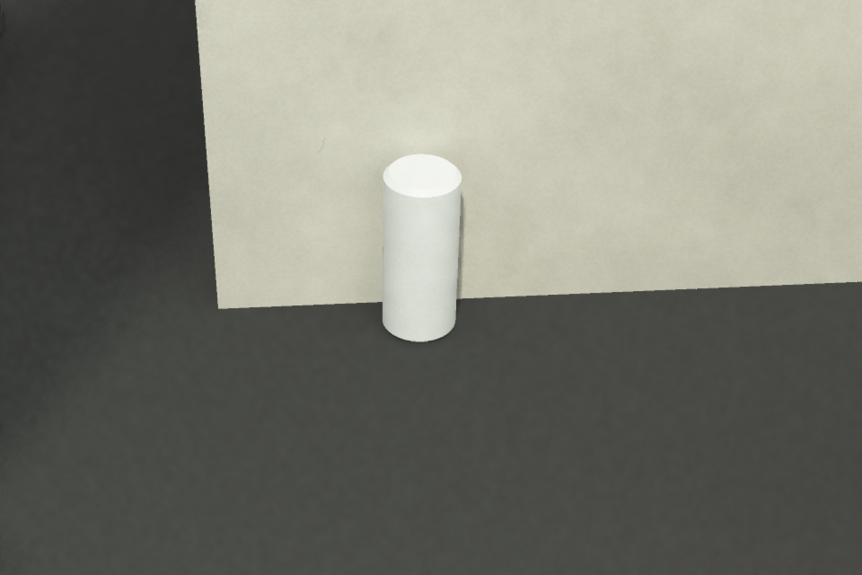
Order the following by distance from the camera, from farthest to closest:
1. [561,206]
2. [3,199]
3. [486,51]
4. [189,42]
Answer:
[189,42], [3,199], [561,206], [486,51]

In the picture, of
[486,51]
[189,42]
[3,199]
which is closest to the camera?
[486,51]

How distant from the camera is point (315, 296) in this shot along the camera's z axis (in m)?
0.370

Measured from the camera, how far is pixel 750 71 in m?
0.345

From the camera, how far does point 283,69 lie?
332 millimetres

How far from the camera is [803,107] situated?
35.2cm

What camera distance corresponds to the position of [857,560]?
1.001ft

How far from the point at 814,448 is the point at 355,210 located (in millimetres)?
120

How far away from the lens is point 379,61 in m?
0.334

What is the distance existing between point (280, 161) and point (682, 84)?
9.6 centimetres

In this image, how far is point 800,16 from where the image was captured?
33.8cm

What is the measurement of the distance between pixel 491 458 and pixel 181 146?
0.516 ft

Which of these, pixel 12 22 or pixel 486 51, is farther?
pixel 12 22

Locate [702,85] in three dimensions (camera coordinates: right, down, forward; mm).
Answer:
(64, -47, 346)

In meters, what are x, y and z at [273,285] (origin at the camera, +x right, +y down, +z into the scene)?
(-0.039, -0.001, 0.367)

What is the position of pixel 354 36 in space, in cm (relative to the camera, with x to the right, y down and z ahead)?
(-1.7, -5.6, 32.9)

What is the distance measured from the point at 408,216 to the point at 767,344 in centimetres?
9.6

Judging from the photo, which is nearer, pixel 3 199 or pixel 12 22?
pixel 3 199

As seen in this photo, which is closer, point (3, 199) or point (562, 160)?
point (562, 160)

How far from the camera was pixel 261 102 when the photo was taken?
337 millimetres

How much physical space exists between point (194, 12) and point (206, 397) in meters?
0.204

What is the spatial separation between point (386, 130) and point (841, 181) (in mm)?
115

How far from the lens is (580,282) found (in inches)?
14.82
